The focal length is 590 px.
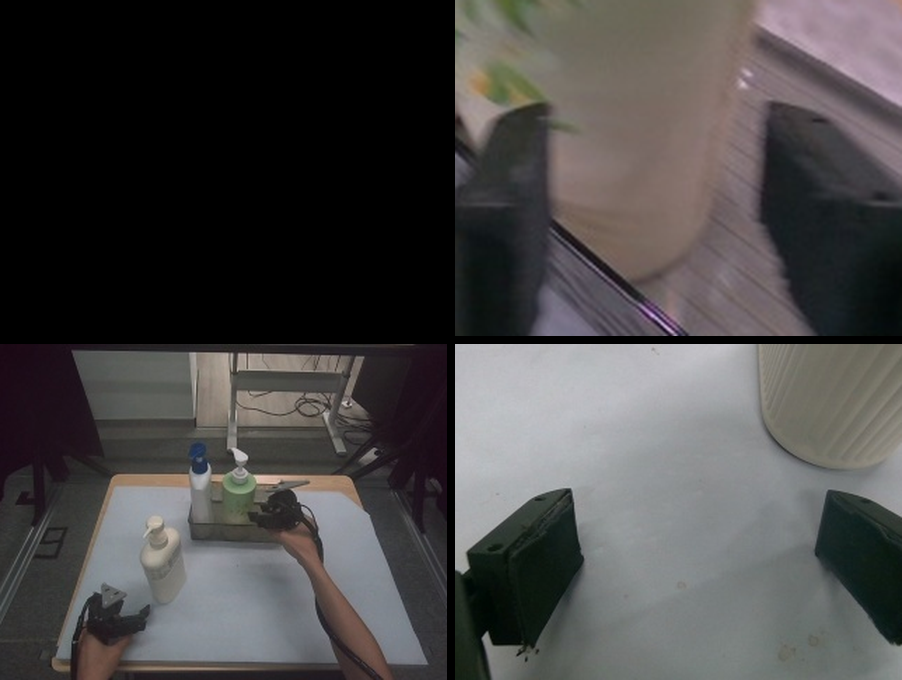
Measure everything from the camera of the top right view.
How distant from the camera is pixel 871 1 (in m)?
0.226

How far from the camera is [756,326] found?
208mm

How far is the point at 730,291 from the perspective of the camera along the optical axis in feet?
0.697

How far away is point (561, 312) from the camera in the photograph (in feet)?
0.675

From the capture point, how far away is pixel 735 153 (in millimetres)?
239

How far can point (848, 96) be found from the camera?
0.255 metres

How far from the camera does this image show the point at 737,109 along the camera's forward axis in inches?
9.85

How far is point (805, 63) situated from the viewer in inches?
10.33

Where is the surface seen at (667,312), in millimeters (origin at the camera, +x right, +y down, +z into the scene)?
(-4, 49, 208)

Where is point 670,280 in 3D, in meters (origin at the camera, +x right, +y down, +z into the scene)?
(-0.004, 0.039, 0.213)

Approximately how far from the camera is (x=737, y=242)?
222 millimetres
